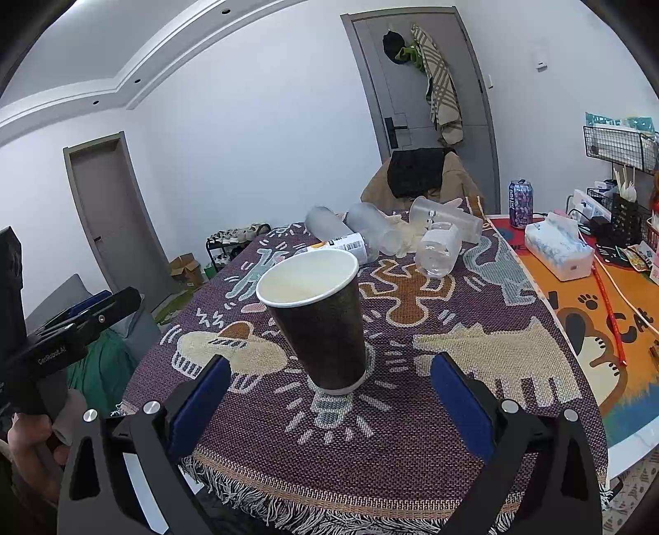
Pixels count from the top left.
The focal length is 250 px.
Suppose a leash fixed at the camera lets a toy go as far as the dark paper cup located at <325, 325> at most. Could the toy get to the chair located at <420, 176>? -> No
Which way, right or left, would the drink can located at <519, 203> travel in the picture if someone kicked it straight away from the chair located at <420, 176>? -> Right
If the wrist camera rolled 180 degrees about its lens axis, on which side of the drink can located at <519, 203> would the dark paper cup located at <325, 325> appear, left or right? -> Right
